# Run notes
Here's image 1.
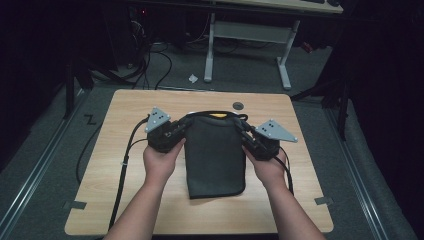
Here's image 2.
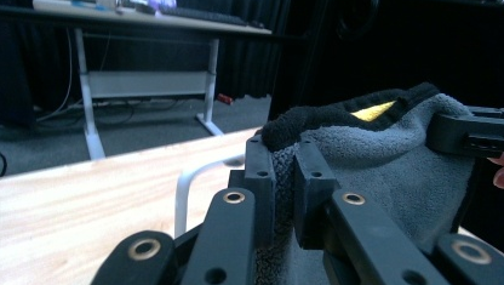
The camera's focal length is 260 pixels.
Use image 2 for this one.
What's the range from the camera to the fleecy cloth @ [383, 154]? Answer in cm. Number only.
15.5

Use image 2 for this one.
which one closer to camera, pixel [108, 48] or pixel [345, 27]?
pixel [345, 27]

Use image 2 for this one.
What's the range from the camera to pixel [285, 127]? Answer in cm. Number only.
11.0

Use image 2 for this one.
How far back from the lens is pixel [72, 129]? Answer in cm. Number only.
161.0

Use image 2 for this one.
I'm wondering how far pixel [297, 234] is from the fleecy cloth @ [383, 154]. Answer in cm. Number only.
9.6

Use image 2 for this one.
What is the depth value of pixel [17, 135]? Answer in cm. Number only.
146.5

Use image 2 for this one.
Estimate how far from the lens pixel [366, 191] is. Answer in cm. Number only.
15.3

